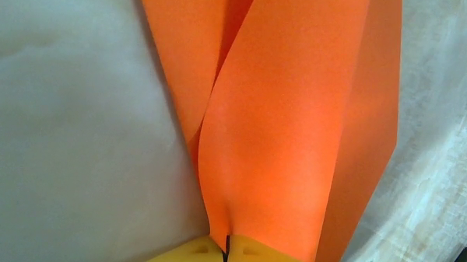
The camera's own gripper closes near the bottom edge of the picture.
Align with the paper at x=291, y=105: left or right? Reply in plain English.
Hmm, right.

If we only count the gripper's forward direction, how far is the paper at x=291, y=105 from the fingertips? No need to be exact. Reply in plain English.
Close to 15 millimeters.

